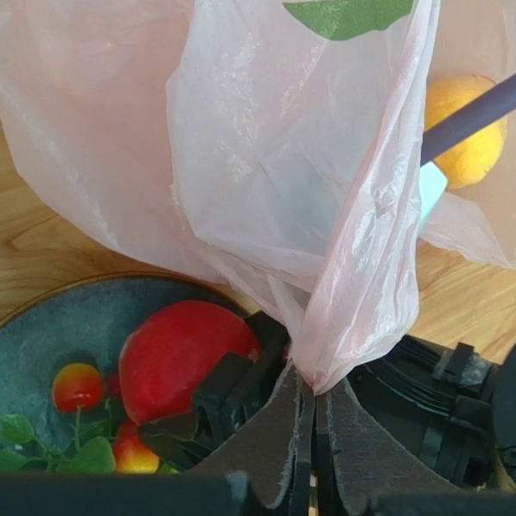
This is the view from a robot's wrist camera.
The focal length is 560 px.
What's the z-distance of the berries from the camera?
~28.3 centimetres.
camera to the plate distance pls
~27.3 centimetres.
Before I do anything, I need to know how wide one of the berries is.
~2.4 centimetres.
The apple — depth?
~26.6 centimetres.
